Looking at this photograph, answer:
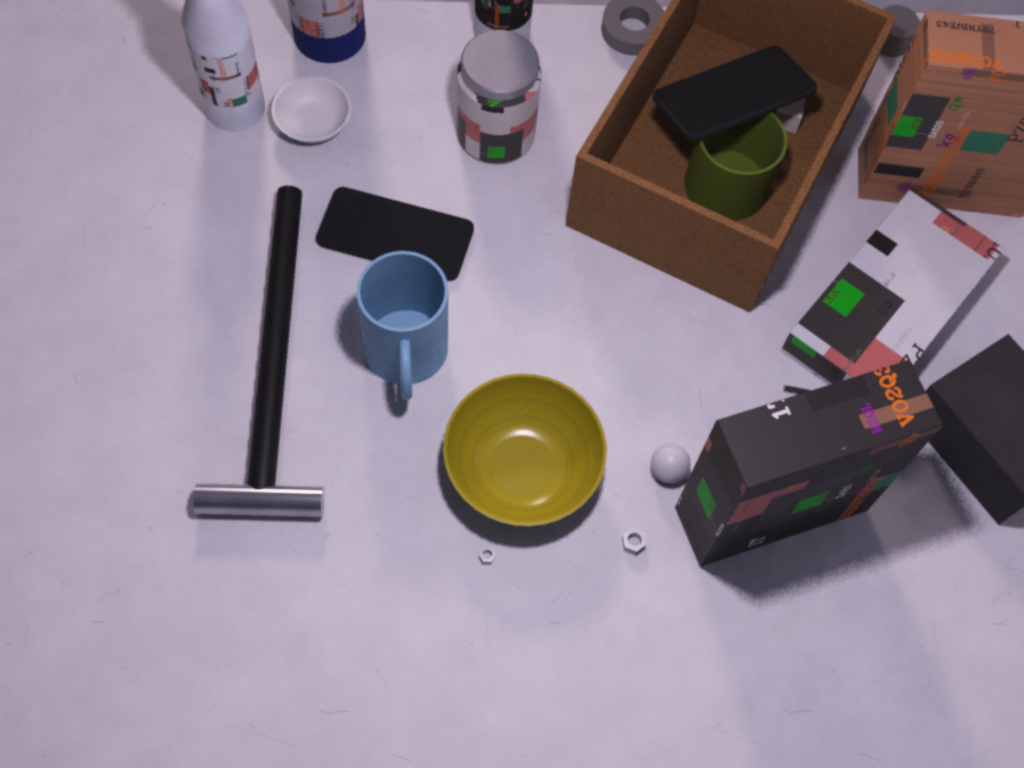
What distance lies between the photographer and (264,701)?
108.7 cm

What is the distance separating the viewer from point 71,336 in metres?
1.219

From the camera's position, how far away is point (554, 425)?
3.906 ft

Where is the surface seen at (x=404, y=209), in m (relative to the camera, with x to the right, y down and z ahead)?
(-0.105, -0.171, 1.283)

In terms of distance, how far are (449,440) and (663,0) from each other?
1.347 m

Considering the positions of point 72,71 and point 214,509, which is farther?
point 72,71

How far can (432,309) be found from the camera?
4.002ft

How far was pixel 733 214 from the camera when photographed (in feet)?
4.230

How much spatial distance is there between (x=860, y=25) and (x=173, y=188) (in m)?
0.697

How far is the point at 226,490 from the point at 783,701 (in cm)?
51.0

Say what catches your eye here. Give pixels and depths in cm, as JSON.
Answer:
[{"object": "bowl", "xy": [525, 449], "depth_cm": 118.8}, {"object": "hammer", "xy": [270, 392], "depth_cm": 117.6}]

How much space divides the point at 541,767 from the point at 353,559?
9.41 inches

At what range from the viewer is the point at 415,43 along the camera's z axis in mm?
1379

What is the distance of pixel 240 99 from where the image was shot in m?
1.280

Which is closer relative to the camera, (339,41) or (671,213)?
(671,213)

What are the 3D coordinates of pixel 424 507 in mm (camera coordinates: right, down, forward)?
(-78, 110, 1164)

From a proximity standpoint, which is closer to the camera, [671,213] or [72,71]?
[671,213]

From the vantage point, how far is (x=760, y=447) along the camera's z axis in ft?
3.230
